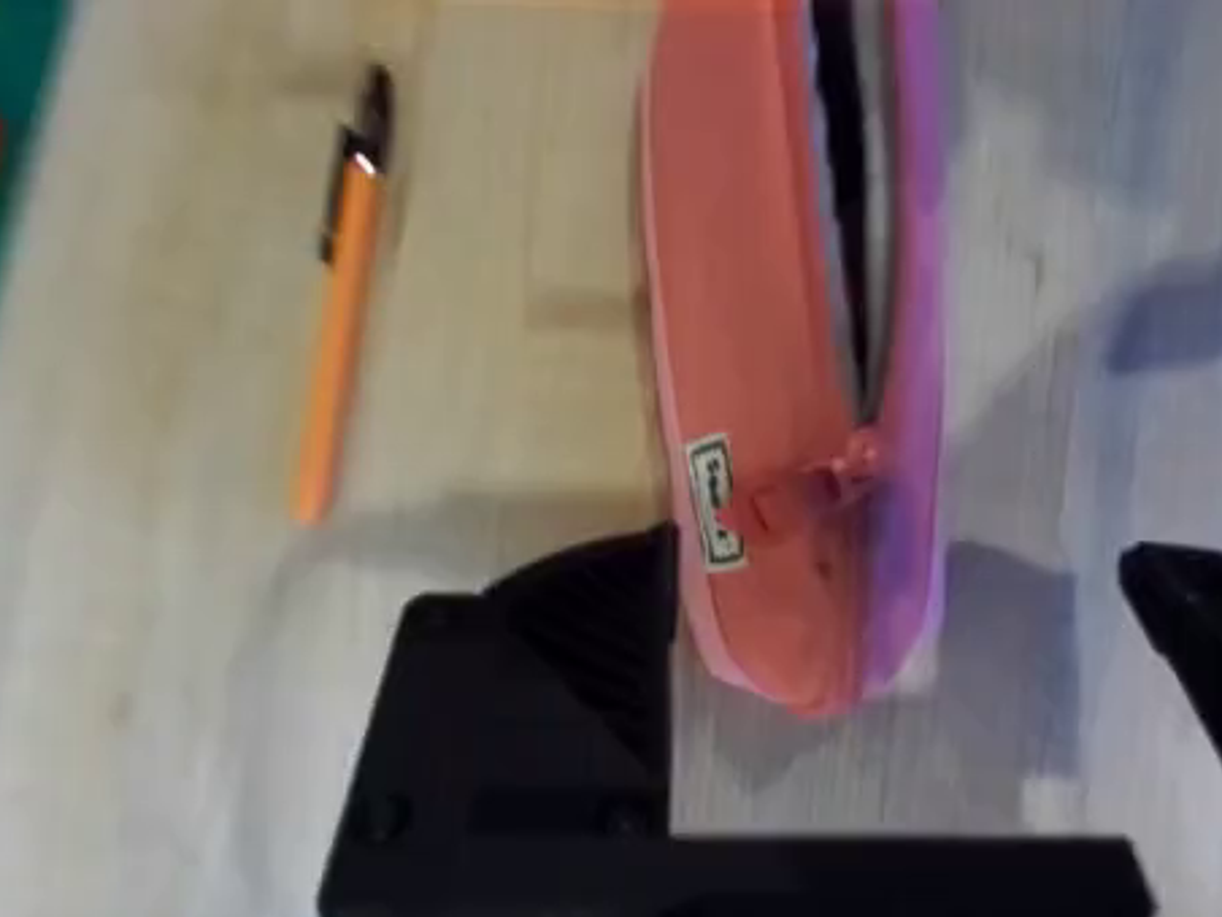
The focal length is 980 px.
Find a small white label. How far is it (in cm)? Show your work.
Position in the image: (709, 450)
Edge pixels: (705, 439), (727, 570)
Span in pixels = sqrt((727 - 705)**2 + (570 - 439)**2) = 133 px
Real span ~ 3.5 cm
Distance from the camera = focal length * real span / span in pixels = 980 * 3.5 / 133 = 25.8 cm
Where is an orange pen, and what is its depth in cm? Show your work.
Position in the image: (355, 193)
Edge pixels: (304, 523), (377, 67)
Span in pixels = sqrt((377 - 304)**2 + (523 - 67)**2) = 462 px
Real span ~ 14.6 cm
Distance from the camera = focal length * real span / span in pixels = 980 * 14.6 / 462 = 31.0 cm
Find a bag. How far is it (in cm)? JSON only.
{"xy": [788, 104], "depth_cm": 22.8}
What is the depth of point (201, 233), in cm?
31.4
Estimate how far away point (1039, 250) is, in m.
0.33
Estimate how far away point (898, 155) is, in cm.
22.8
